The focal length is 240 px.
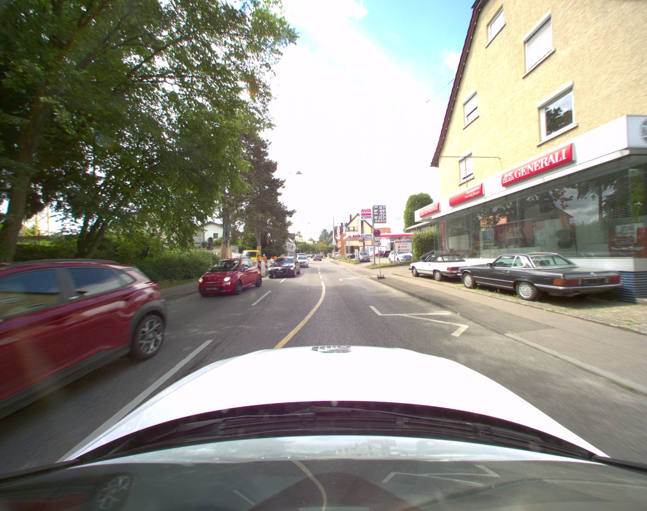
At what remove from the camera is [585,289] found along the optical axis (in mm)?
5889

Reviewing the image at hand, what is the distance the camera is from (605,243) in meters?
6.99

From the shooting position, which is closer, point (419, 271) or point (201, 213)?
point (419, 271)

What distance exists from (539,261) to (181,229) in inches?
714

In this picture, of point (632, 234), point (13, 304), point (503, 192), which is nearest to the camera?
point (13, 304)

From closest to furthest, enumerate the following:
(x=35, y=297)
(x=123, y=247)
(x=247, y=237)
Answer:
(x=35, y=297), (x=123, y=247), (x=247, y=237)

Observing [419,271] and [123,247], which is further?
[123,247]

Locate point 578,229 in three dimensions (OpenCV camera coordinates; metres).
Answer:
(7.96, -0.78, 7.70)

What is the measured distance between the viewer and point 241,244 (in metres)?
44.9

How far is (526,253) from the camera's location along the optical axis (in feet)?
24.3

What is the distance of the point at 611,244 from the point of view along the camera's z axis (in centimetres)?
666

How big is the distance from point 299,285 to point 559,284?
9.27 metres

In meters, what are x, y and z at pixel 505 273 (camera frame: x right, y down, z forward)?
(5.39, 0.59, 7.34)

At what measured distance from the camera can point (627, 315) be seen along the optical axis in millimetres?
4933

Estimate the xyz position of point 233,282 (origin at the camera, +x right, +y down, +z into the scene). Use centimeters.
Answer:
(-380, 112, 972)

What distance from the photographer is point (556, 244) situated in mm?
8055

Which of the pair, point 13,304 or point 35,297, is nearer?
point 13,304

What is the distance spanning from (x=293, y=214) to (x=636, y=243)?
27163 mm

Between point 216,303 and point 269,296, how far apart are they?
1.78 m

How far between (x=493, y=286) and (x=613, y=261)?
2722 mm

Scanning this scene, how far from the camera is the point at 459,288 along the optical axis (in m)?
9.28

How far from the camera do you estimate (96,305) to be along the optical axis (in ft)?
9.58

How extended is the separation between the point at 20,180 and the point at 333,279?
501 inches
